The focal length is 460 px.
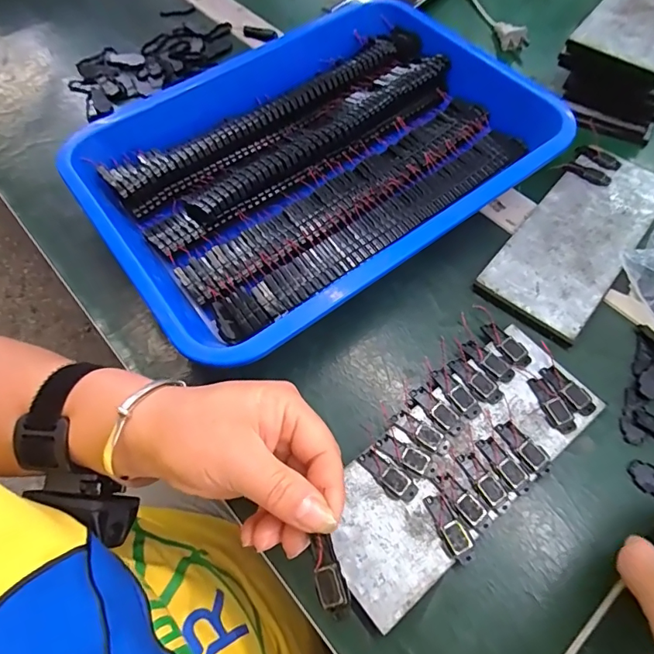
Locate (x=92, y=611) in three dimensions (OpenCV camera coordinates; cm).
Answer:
(-11.0, 13.4, 21.8)

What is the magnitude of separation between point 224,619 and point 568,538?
0.720ft

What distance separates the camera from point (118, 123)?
1.286 feet

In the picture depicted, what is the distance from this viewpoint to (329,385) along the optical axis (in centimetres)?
31.7

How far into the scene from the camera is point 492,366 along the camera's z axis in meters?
0.306

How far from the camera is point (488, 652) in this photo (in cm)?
24.3

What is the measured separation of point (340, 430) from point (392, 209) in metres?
0.180

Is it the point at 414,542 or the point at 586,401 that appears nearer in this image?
the point at 414,542

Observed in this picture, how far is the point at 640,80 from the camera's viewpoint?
0.377 meters

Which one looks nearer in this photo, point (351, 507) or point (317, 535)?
point (317, 535)

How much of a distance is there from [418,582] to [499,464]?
0.083m

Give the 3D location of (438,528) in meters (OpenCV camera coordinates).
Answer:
(0.065, 0.117, 0.264)

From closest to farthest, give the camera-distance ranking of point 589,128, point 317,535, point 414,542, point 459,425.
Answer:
point 317,535, point 414,542, point 459,425, point 589,128

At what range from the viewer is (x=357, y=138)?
1.302 feet

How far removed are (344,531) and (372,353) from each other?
11.8 cm

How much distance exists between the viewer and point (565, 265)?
345 millimetres

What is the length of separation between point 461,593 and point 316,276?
0.222 m

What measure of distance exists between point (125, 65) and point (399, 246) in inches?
15.57

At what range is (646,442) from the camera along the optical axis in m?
0.288

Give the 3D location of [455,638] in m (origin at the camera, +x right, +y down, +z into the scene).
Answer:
(0.070, 0.169, 0.246)

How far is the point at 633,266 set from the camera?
342 mm

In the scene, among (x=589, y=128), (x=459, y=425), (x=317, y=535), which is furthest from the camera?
(x=589, y=128)
